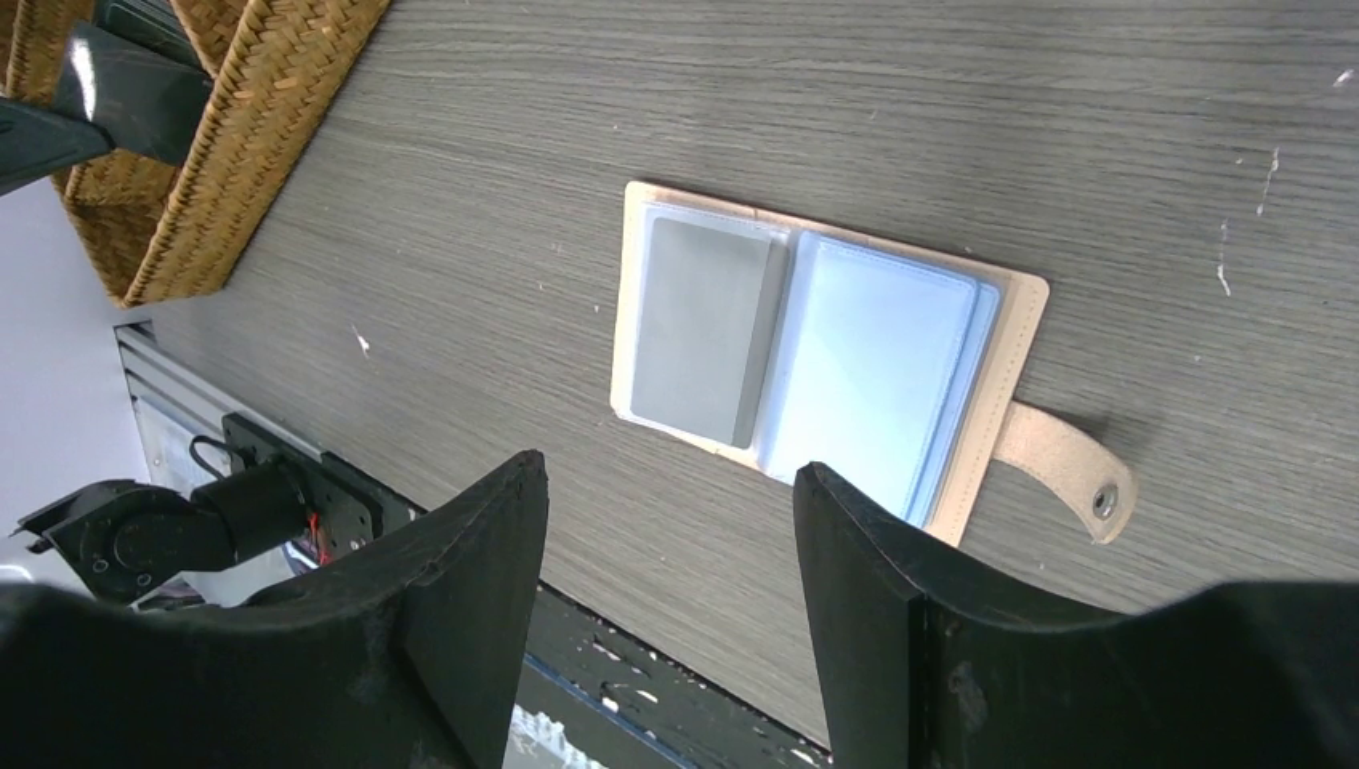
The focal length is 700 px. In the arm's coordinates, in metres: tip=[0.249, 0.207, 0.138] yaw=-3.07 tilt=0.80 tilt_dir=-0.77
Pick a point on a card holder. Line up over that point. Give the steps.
Card holder: at (822, 343)
Spot straight below the gripper: (866, 350)
Offset right in the image ≈ -0.016 m
Offset up in the image ≈ 0.000 m
Image right, in the arm's axes = (cos(yaw), sin(yaw)) = (cos(-3.07), sin(-3.07)) = (-0.997, -0.072)
Image up, in the arm's axes = (-sin(yaw), cos(yaw)) = (0.072, -0.997)
Move = offset right * image right + offset up * image up = -0.016 * (-0.997, -0.072) + 0.000 * (0.072, -0.997) = (0.016, 0.001) m
New position = tip + move = (0.249, 0.207) + (0.016, 0.001) = (0.265, 0.208) m
Distance to move = sqrt(0.016^2 + 0.001^2) = 0.016 m
Lined up before moving (within 0.02 m)? 0.016 < 0.02, so yes
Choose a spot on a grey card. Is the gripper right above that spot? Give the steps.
Grey card: at (715, 271)
Spot straight below the gripper: (866, 350)
Offset right in the image ≈ -0.059 m
Offset up in the image ≈ 0.022 m
Image right, in the arm's axes = (cos(yaw), sin(yaw)) = (cos(-3.07), sin(-3.07)) = (-0.997, -0.072)
Image up, in the arm's axes = (-sin(yaw), cos(yaw)) = (0.072, -0.997)
Move = offset right * image right + offset up * image up = -0.059 * (-0.997, -0.072) + 0.022 * (0.072, -0.997) = (0.060, -0.018) m
New position = tip + move = (0.249, 0.207) + (0.060, -0.018) = (0.309, 0.189) m
Distance to move = sqrt(0.060^2 + (-0.018)^2) = 0.063 m
Lined up (within 0.02 m)? 0.063 >= 0.02, so no
